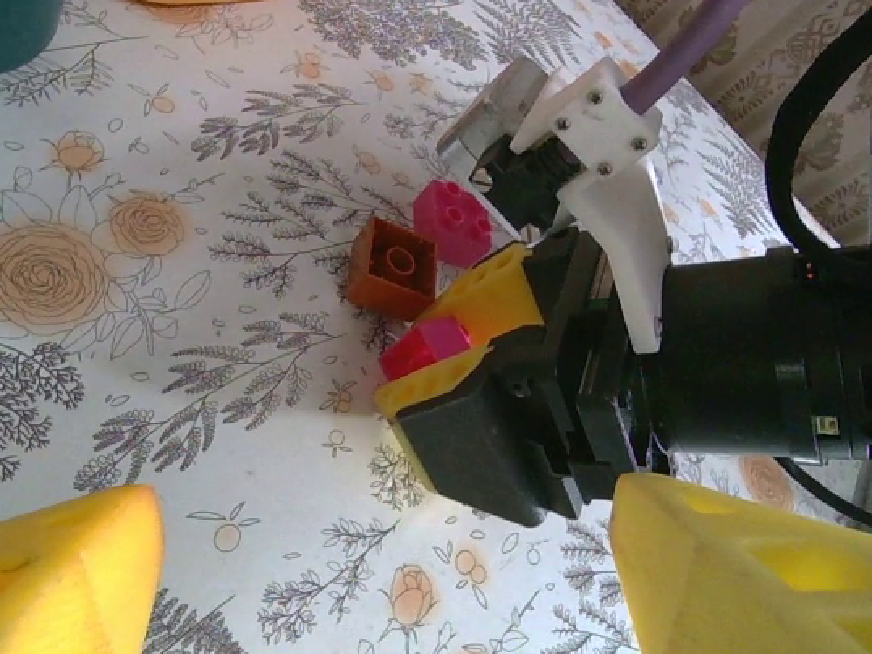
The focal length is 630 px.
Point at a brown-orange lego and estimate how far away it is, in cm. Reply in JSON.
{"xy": [392, 280], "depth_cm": 25.5}
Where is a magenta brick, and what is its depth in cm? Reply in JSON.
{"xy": [436, 340], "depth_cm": 23.3}
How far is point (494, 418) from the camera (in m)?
0.18
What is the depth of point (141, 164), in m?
0.25
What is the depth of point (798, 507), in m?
0.34
